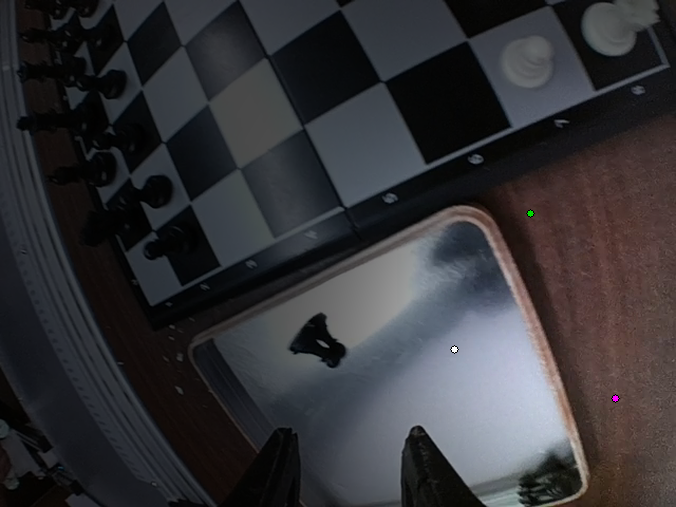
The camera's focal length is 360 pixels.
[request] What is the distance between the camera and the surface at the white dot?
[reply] 144 mm from the camera.
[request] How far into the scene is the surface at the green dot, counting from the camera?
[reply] Around 120 mm.
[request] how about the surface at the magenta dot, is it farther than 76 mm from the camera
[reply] yes
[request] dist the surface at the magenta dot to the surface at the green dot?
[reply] About 102 mm, straight-line.
